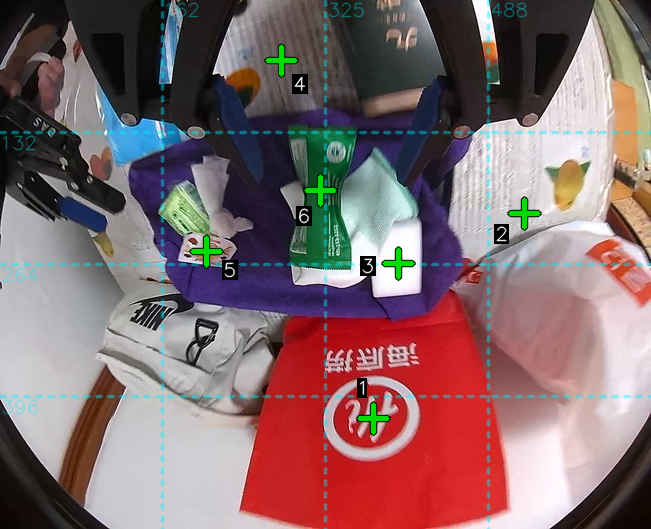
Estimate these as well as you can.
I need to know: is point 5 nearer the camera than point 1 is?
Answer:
No
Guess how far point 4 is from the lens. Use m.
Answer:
0.178 metres
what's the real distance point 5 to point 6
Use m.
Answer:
0.166 metres
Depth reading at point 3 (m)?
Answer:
0.230 metres
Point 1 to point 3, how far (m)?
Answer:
0.146 metres
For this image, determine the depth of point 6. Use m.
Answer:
0.199 metres
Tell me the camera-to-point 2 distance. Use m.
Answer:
0.220 metres
